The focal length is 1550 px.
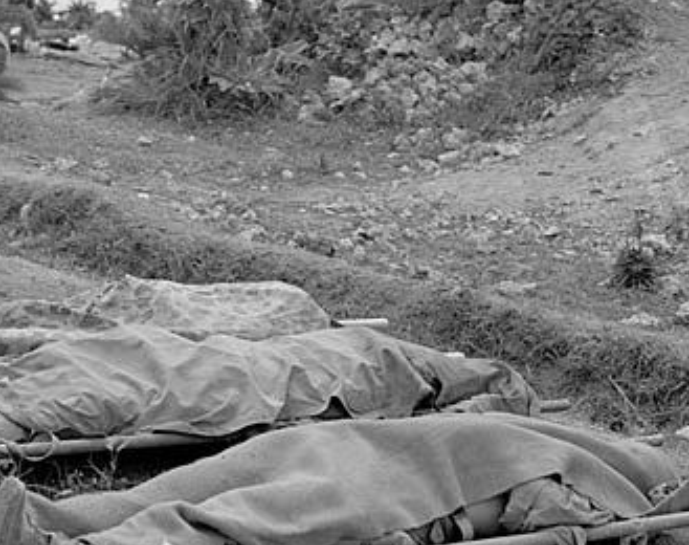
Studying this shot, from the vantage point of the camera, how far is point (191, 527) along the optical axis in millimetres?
3849

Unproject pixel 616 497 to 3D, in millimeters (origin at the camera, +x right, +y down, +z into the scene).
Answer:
(777, 645, 4488)

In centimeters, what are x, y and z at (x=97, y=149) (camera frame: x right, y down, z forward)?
(-187, -93, 1166)

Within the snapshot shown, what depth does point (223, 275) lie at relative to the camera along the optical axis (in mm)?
8072

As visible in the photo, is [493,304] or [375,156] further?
[375,156]

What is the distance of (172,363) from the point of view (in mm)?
4930

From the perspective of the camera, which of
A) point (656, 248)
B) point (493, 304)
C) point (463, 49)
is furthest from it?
point (463, 49)

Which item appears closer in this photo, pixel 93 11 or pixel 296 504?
pixel 296 504

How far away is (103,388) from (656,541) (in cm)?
174

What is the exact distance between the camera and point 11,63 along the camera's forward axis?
58.8 ft

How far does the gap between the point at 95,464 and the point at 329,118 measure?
8317 millimetres

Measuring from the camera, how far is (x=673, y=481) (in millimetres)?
4748

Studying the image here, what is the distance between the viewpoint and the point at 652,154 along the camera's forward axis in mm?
10583

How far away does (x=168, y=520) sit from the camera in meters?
3.83

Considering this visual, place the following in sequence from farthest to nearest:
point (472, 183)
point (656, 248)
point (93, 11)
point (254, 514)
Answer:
point (93, 11) → point (472, 183) → point (656, 248) → point (254, 514)

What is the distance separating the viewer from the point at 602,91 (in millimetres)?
12163

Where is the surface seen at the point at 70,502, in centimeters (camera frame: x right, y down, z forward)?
(-70, 58, 389)

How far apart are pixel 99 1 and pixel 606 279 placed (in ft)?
61.1

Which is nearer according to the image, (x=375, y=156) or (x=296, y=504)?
(x=296, y=504)

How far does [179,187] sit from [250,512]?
22.3 ft

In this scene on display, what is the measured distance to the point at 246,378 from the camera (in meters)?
4.90

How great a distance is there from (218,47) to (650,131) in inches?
156

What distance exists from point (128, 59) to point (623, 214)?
5.96 metres
